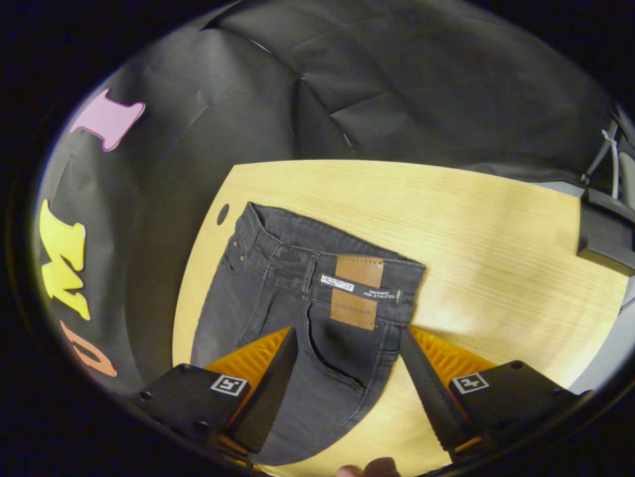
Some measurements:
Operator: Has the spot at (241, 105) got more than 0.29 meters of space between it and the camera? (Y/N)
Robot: Y
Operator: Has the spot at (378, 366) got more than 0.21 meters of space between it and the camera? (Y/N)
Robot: N
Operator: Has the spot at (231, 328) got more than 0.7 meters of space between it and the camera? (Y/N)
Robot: N
